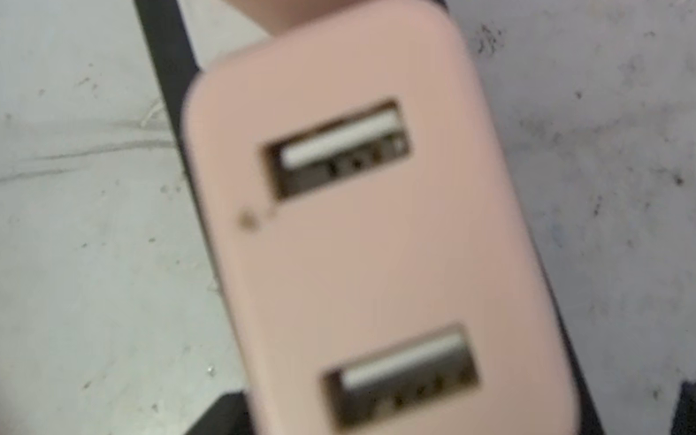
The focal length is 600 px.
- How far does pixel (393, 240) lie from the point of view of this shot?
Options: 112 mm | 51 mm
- 51 mm
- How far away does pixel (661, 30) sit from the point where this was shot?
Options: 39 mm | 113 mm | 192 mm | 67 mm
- 113 mm
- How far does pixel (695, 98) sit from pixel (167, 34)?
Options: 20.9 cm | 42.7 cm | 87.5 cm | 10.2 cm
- 10.2 cm
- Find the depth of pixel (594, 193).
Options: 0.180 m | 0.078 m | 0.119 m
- 0.119 m
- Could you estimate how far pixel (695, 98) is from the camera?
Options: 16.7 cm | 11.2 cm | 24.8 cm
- 11.2 cm
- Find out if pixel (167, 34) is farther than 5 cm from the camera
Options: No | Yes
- Yes
